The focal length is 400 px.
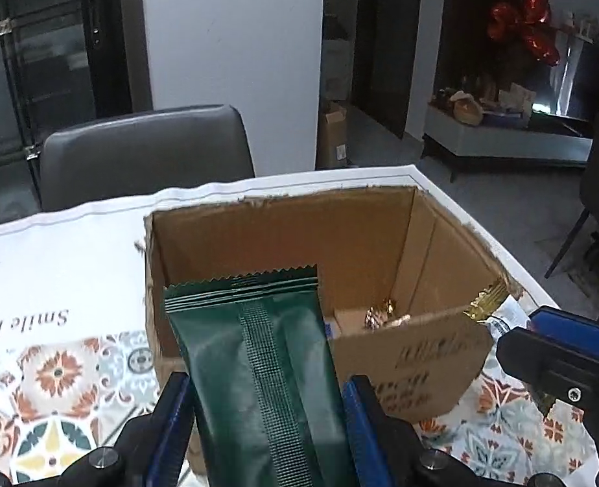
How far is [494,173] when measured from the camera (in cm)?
253.2

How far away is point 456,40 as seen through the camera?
2172mm

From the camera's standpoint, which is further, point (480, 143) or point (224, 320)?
point (480, 143)

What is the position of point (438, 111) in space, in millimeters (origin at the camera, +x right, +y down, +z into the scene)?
(873, -832, 2299)

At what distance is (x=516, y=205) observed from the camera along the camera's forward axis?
7.150ft

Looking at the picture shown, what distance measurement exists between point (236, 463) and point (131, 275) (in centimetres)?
39.9

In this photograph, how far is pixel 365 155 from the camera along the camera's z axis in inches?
100.59

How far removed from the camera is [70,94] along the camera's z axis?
118.7 cm

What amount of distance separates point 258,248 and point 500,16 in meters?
2.573

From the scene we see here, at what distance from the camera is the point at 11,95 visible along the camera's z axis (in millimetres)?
1093

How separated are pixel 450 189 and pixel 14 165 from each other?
7.315 feet

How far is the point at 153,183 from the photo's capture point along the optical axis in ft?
2.087

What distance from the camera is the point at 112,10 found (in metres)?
1.050

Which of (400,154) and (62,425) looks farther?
(400,154)

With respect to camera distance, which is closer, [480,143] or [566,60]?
[480,143]

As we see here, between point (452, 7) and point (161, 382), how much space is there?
2.616 meters

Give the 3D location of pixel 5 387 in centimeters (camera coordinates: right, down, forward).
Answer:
(-29.6, 13.9, 30.2)

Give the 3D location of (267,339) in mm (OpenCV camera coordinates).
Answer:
(-10, 29, 119)

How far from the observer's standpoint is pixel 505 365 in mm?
125

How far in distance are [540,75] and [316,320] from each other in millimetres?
3268

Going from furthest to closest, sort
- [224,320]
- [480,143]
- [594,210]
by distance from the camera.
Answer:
[480,143], [594,210], [224,320]

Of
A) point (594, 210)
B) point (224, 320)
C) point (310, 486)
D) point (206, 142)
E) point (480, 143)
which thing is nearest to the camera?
point (310, 486)

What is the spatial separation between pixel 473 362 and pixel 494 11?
259.5cm
